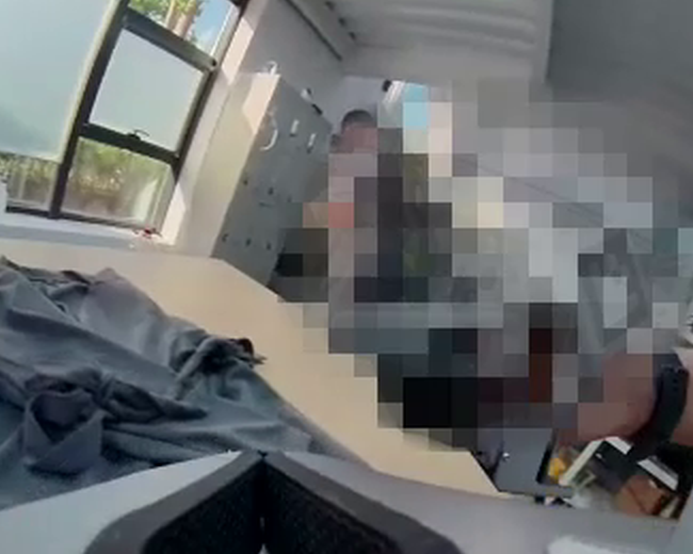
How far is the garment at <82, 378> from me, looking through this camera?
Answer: 8.0in
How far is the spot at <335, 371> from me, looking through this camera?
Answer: 25.0in
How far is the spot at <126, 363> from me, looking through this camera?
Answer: 11.9in
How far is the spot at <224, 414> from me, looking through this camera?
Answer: 12.8in
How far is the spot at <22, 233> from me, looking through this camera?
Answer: 48.4in
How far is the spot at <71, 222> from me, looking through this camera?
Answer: 65.3in
